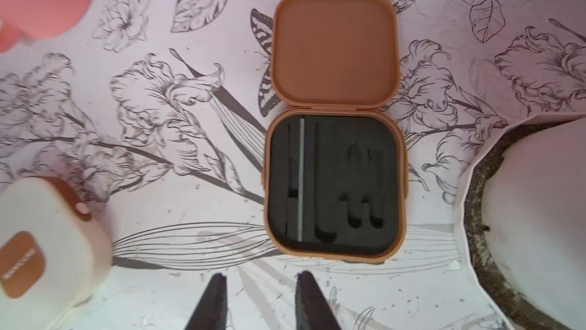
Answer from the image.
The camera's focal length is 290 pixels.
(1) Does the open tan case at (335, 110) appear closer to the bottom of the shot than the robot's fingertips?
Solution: nope
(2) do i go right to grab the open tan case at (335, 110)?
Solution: yep
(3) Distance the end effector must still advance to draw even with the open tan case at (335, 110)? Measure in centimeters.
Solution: approx. 15.6 centimeters
